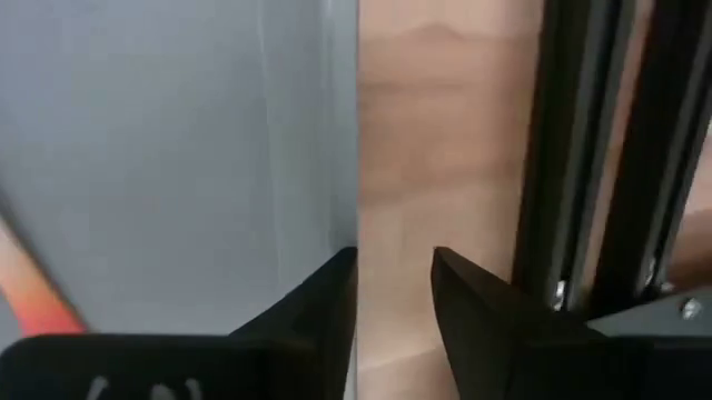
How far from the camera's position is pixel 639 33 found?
0.440ft

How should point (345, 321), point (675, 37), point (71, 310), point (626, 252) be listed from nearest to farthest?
point (345, 321)
point (71, 310)
point (675, 37)
point (626, 252)

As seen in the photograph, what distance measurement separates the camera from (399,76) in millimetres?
121

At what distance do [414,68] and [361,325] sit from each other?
101 millimetres

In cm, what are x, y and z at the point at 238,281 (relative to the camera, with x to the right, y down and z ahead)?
(-4.1, 2.8, 12.4)

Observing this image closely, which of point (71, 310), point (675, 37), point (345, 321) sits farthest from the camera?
point (675, 37)

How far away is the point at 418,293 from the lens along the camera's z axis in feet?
0.51

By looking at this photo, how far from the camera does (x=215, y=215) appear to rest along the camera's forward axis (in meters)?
0.12

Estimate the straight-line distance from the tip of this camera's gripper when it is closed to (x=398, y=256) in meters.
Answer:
0.04

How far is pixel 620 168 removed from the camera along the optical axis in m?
0.15

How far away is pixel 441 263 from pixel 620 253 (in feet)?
0.39

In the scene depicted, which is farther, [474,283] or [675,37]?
[675,37]

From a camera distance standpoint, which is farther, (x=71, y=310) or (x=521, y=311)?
(x=71, y=310)

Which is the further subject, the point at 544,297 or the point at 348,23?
the point at 544,297

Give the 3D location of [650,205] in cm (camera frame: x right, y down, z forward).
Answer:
(12.8, 0.1, 15.5)

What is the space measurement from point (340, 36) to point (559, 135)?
0.09 meters

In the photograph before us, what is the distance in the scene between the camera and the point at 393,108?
0.12 m

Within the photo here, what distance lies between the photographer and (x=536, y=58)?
0.14 meters

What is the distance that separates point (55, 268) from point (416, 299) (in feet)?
0.42

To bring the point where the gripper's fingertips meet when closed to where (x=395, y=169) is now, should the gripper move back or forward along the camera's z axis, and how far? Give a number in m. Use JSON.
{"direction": "forward", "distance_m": 0.022}

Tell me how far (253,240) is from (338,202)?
0.03 m

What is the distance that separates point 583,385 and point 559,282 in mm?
125

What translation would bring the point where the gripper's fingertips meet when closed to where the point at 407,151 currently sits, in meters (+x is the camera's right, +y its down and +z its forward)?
(0.008, -0.037, 0.022)

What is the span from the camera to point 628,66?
0.448 ft

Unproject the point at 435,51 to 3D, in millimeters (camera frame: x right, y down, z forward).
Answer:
(27, -51, 122)

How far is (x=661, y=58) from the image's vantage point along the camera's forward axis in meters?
0.14

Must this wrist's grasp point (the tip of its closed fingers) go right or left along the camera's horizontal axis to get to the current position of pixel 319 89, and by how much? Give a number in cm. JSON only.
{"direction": "left", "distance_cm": 2.2}
